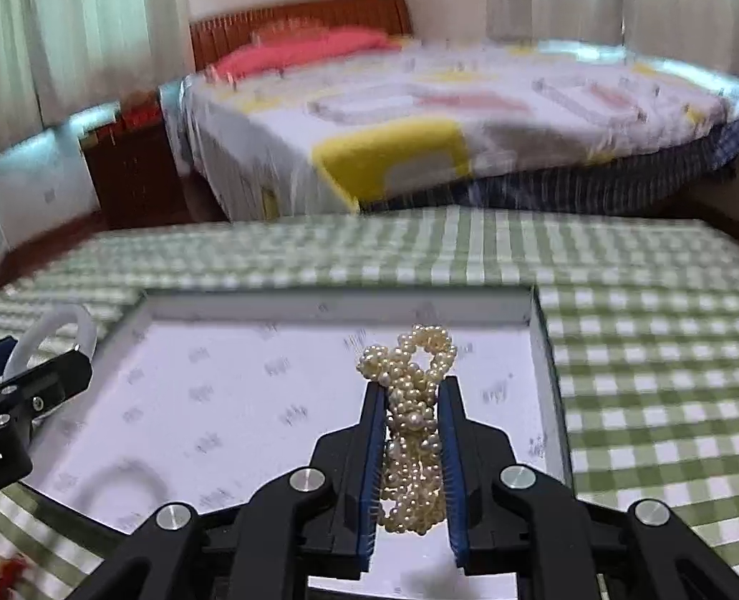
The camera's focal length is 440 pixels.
Operator: Estimate the distance between the camera and the spot at (712,69).
Robot: It's 92.7 cm away.
Operator: Estimate the distance between the camera and the spot at (587,16).
Robot: It's 126.7 cm away.
Operator: Estimate the distance between the camera and the spot at (548,58).
Robot: It's 125.6 cm away.
Operator: Estimate the distance between the camera and the spot at (179,76).
Robot: It's 196.0 cm away.
Operator: Estimate the distance between the camera and the spot at (646,506).
Robot: It's 6.1 cm away.
